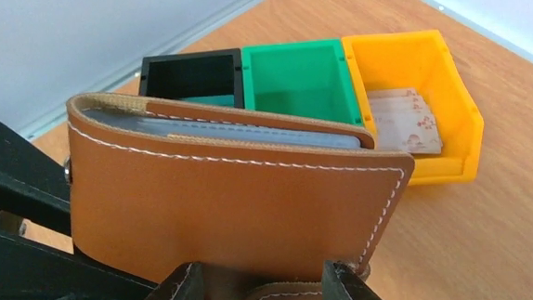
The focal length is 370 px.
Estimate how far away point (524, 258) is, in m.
0.37
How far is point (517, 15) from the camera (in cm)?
50.8
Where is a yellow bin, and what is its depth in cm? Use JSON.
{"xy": [408, 58], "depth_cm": 45.3}
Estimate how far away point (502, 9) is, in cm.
52.0
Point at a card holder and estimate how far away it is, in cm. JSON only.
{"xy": [259, 211], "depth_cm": 8.5}
